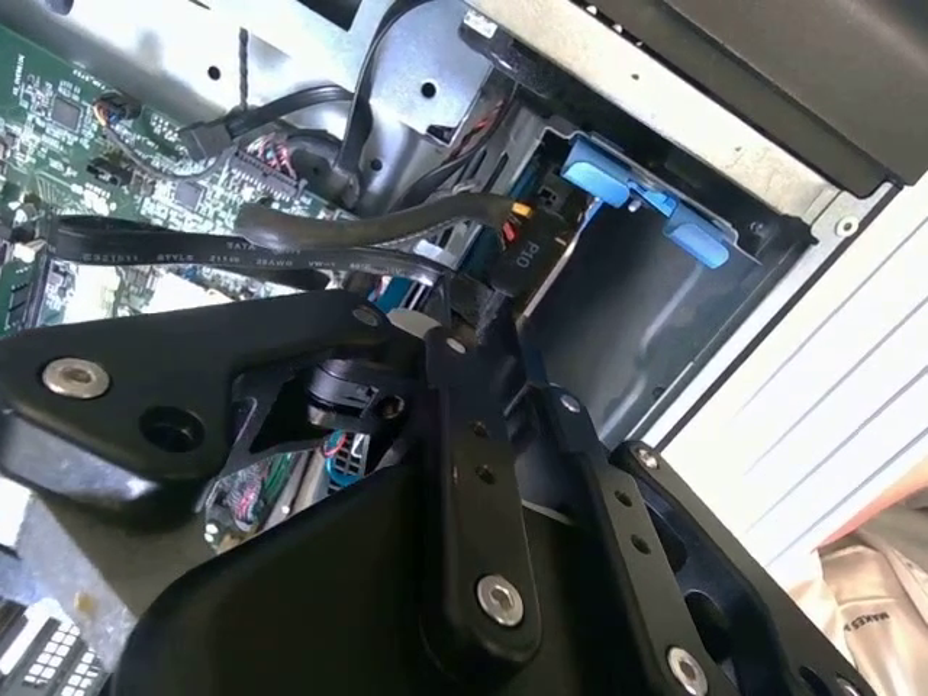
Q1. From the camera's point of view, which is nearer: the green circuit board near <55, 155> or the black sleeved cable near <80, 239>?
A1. the black sleeved cable

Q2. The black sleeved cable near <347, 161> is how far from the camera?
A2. about 0.199 metres

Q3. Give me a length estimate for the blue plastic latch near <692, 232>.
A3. about 0.017 metres

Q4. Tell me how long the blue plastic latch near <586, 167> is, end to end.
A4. about 0.017 metres

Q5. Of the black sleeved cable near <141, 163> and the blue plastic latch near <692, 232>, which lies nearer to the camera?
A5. the blue plastic latch

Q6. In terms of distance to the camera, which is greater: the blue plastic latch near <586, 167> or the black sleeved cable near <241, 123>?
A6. the black sleeved cable

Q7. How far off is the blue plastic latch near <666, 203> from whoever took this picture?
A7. about 0.147 metres

